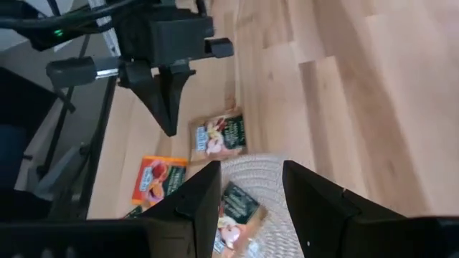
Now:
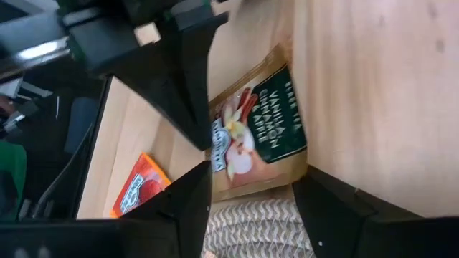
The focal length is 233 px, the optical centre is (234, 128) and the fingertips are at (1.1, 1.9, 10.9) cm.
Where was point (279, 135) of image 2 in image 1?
[235, 139]
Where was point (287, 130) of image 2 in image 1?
[238, 138]
